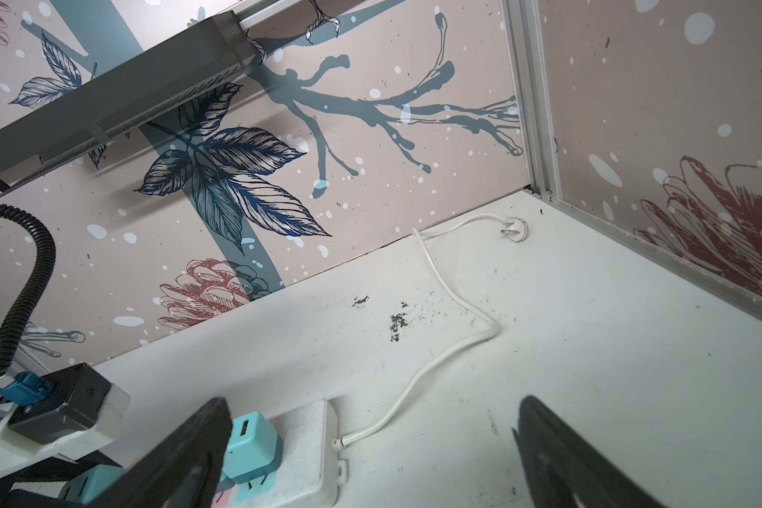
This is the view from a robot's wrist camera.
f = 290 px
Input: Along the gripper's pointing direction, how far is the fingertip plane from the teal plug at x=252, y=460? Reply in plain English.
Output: Along the gripper's pointing direction, the teal plug at x=252, y=460 lies ahead of the fingertips by 76 millimeters.
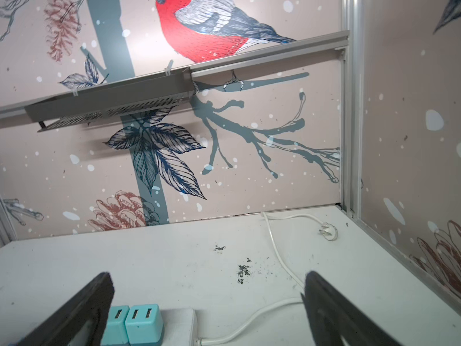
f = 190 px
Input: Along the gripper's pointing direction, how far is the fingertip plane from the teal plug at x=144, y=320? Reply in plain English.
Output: Along the gripper's pointing direction, the teal plug at x=144, y=320 lies ahead of the fingertips by 81 millimeters.
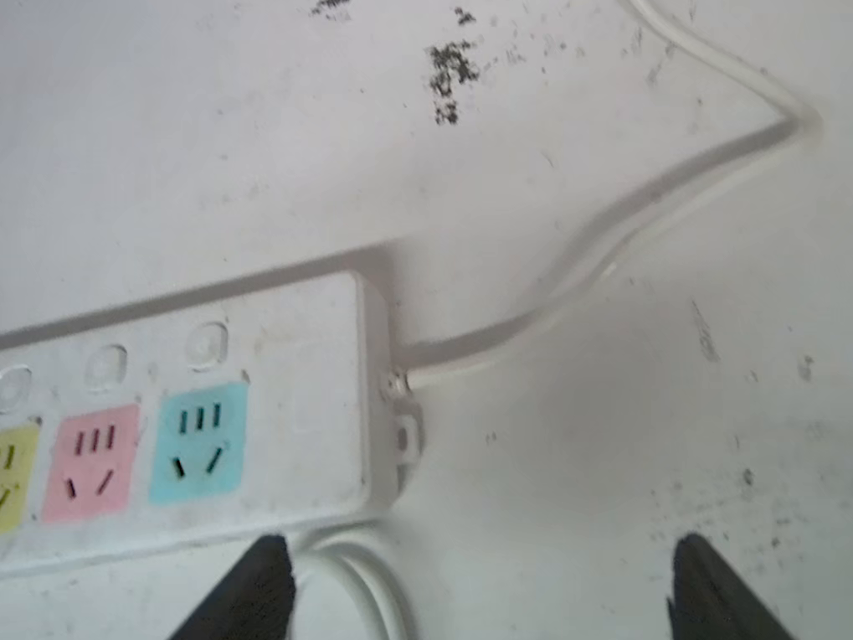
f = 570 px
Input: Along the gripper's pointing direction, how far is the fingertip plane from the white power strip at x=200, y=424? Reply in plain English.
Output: Along the gripper's pointing direction, the white power strip at x=200, y=424 lies ahead of the fingertips by 87 millimeters.
